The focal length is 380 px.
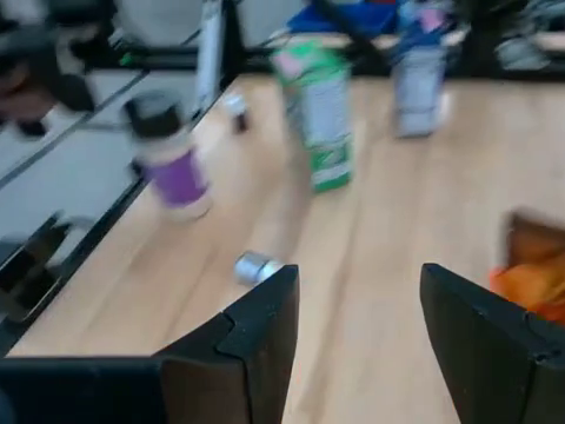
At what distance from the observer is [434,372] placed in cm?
23.4

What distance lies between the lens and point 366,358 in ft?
0.815

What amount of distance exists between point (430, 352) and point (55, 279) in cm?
29.4

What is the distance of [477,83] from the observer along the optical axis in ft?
1.635

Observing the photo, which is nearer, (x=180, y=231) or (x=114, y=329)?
(x=114, y=329)

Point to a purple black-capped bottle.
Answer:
(173, 159)

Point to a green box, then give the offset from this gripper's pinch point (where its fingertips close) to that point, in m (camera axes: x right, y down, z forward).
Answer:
[319,112], offset (0.009, -0.102, 0.209)

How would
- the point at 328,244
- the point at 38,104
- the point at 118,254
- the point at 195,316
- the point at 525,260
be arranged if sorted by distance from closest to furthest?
1. the point at 525,260
2. the point at 195,316
3. the point at 328,244
4. the point at 118,254
5. the point at 38,104

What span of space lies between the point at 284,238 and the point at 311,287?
60 mm

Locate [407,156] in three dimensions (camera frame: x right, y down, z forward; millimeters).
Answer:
(136, -61, 402)

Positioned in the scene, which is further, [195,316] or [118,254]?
[118,254]

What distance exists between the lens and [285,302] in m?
0.083

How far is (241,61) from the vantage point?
600mm

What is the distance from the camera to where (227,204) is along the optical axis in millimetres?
386

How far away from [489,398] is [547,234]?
4.85 inches

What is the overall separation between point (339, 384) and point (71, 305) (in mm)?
223

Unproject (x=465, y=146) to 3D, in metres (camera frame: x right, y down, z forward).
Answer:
(0.201, -0.072, 0.400)

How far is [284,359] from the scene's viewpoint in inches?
3.32

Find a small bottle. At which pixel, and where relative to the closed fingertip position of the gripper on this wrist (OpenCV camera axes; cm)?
(257, 267), offset (-4.1, 2.4, 18.9)

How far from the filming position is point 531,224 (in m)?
0.161

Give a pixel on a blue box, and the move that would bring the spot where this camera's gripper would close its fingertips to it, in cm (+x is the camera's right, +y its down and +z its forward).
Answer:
[417,72], offset (11.4, -16.0, 26.5)
